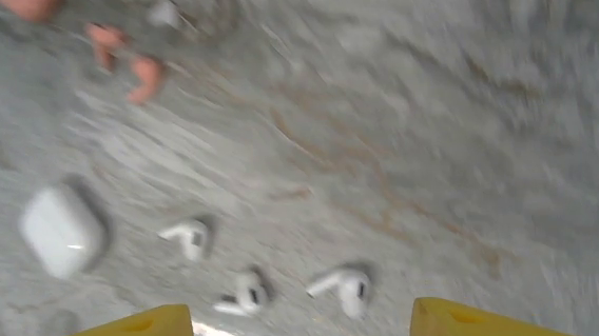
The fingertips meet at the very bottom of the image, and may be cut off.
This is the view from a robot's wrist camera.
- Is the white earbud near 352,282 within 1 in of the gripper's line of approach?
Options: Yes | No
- No
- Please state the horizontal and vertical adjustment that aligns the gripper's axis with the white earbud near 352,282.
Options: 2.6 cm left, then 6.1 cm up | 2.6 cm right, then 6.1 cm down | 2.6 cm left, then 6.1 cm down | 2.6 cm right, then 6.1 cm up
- 2.6 cm right, then 6.1 cm down
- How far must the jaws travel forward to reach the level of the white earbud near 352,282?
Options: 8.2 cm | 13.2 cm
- 8.2 cm
